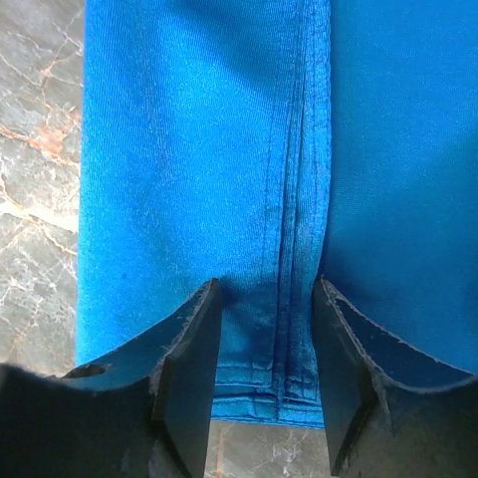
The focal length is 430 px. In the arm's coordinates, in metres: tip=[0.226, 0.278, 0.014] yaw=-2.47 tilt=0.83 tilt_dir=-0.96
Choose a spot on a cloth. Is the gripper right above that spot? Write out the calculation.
Cloth: pixel (325, 136)
Going straight down, the gripper lands at: (267, 288)
Offset right in the image ≈ 0.020 m
Offset up in the image ≈ 0.052 m
Image right, in the arm's axes = (cos(yaw), sin(yaw)) = (cos(-2.47), sin(-2.47)) = (-0.783, -0.622)
Image up, in the arm's axes = (-sin(yaw), cos(yaw)) = (0.622, -0.783)
Move = offset right * image right + offset up * image up = 0.020 * (-0.783, -0.622) + 0.052 * (0.622, -0.783) = (0.017, -0.053) m
Goal = tip + move = (0.226, 0.278) + (0.017, -0.053) = (0.243, 0.225) m
Distance to move = sqrt(0.017^2 + (-0.053)^2) = 0.056 m
Lined up (within 0.02 m)? 0.056 >= 0.02, so no
